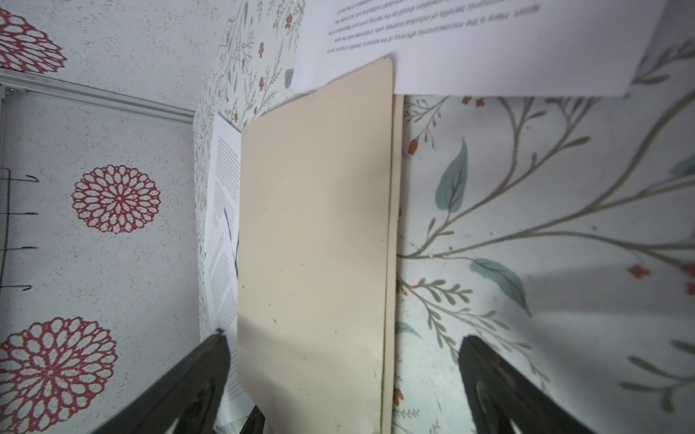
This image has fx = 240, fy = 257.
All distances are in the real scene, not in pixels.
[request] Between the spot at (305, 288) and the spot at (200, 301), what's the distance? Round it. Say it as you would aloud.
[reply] Fifty-seven centimetres
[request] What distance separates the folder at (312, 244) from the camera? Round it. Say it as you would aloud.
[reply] Twenty centimetres
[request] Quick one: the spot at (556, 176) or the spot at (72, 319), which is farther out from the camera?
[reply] The spot at (72, 319)
